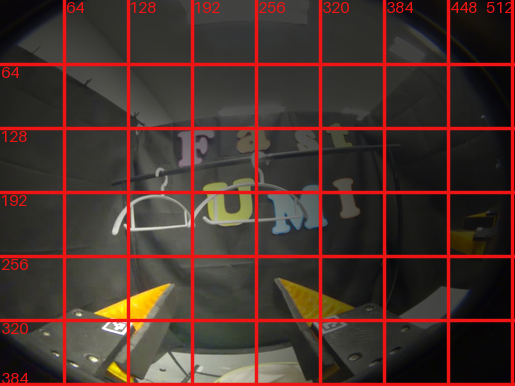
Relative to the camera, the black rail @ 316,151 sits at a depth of 0.53 meters.
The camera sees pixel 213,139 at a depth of 1.34 meters.
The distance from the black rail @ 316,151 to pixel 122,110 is 1.51 meters.
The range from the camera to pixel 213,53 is 1.79 meters.
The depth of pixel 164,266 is 0.93 meters.
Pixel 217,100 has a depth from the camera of 2.73 meters.
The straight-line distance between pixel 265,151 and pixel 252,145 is 0.11 meters.
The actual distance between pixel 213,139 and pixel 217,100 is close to 1.94 meters.
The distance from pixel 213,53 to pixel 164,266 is 2.79 meters.
